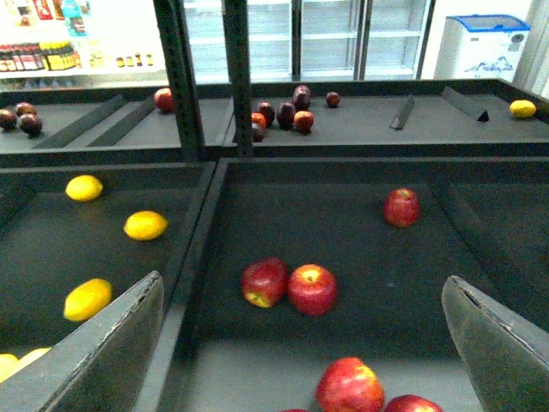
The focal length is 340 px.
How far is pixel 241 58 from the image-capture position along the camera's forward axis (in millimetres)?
812

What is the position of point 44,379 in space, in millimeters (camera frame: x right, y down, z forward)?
(-42, 31, 61)

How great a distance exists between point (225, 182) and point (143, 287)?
0.80 metres

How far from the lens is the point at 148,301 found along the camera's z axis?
0.09 meters

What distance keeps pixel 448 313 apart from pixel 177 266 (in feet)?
1.78

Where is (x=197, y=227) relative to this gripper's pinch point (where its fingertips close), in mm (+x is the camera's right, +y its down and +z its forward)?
(-162, 13, 586)

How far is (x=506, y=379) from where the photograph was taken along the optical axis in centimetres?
7.6

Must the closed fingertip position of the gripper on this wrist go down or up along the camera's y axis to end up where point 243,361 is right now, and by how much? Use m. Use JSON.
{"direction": "down", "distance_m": 0.211}

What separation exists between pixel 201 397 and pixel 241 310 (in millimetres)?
162

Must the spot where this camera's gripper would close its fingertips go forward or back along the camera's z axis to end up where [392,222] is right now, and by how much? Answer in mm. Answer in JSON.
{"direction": "forward", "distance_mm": 692}

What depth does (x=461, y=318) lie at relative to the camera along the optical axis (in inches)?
3.59

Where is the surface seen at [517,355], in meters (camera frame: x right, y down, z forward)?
(0.052, 0.031, 0.073)

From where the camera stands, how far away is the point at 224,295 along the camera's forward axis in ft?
2.07

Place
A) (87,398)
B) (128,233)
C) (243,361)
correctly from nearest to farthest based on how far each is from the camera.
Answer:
(87,398) → (243,361) → (128,233)

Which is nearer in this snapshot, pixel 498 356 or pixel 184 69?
pixel 498 356

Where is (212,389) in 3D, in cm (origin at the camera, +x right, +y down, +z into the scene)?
(-9.0, 25.7, 48.7)

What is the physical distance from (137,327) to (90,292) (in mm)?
590

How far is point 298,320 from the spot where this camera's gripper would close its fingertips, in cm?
51.3

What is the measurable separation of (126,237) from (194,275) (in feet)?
1.01

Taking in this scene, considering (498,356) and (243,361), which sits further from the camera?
(243,361)

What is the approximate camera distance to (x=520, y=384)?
0.07 m

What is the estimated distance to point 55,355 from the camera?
67mm

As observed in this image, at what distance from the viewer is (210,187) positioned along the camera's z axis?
32.65 inches

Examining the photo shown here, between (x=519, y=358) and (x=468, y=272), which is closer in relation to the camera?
(x=519, y=358)

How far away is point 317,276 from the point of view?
584 millimetres

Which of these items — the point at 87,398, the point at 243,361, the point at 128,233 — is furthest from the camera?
the point at 128,233

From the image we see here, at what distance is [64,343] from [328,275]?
0.55 meters
